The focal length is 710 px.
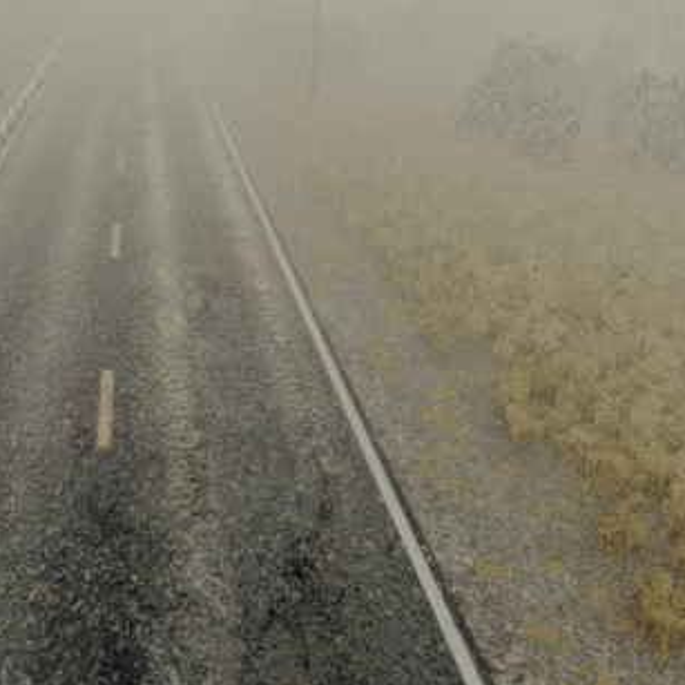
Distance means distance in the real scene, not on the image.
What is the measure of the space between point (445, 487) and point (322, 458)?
175 cm

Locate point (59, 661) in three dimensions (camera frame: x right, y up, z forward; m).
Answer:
(-2.75, -3.08, 6.45)

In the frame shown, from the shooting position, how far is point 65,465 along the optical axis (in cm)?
932

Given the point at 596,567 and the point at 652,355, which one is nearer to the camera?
the point at 596,567

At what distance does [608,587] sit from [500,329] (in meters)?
6.88

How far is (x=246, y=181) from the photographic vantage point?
22537mm

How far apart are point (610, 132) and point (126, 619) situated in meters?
28.3

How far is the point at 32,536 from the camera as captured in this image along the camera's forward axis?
8.05 m

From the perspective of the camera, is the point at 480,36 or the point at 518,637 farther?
the point at 480,36

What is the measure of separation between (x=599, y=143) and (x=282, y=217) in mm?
14949

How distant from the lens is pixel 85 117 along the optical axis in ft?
95.9

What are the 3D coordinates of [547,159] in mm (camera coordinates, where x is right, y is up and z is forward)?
(7108, 6037, 26344)

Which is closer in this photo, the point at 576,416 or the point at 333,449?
the point at 333,449

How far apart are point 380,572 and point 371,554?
0.31 meters

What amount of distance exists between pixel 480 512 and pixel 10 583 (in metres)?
5.73

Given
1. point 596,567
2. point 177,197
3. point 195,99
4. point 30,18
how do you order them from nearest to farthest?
point 596,567 → point 177,197 → point 195,99 → point 30,18

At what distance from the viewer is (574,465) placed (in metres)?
10.3

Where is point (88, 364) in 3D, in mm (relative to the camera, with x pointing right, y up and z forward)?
(-4148, -447, 11799)

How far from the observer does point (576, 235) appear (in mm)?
19515

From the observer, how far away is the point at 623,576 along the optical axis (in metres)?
8.19

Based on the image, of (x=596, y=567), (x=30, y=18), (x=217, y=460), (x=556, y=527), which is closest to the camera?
(x=596, y=567)
